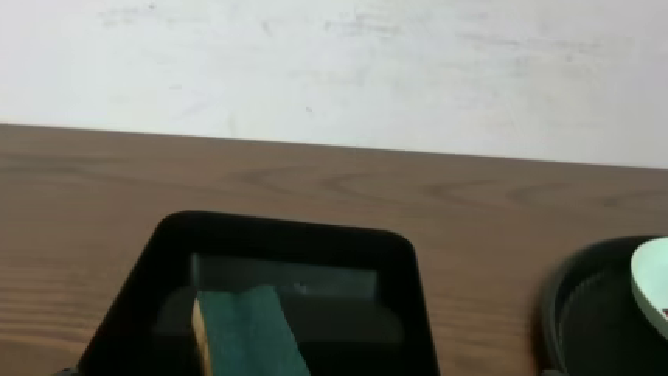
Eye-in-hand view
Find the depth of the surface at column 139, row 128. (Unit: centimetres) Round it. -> The surface at column 139, row 128 is at a depth of 59 cm.
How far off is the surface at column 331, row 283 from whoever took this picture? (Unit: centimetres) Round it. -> Relative to the camera, the surface at column 331, row 283 sits at a depth of 38 cm.
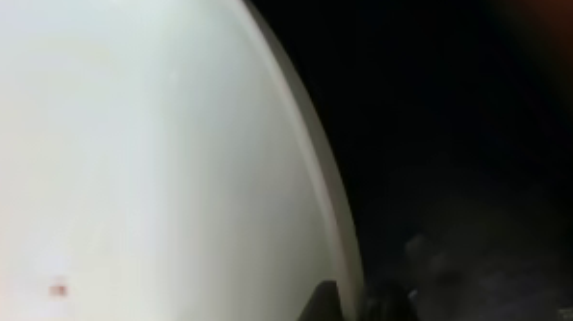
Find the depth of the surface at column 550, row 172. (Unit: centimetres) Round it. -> The surface at column 550, row 172 is at a depth of 19 cm.
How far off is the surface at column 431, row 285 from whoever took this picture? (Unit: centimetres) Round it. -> Relative to the camera, the surface at column 431, row 285 sits at a depth of 20 cm.
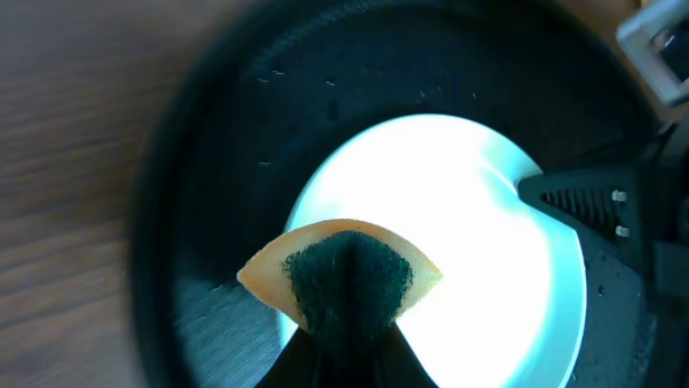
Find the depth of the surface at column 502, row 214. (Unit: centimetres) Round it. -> The surface at column 502, row 214 is at a depth of 24 cm.
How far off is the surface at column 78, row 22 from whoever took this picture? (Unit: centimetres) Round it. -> Relative to the camera, the surface at column 78, row 22 sits at a depth of 19 cm.
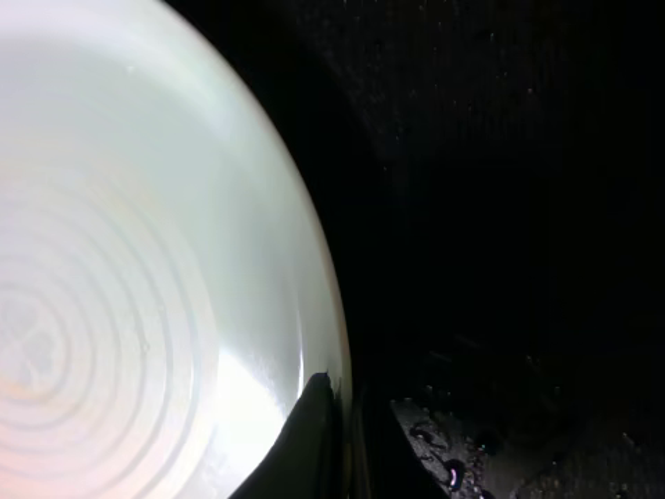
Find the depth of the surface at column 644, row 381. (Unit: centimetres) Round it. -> The surface at column 644, row 381 is at a depth of 9 cm.
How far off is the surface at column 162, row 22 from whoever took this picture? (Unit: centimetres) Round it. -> Relative to the camera, the surface at column 162, row 22 sits at a depth of 10 cm.
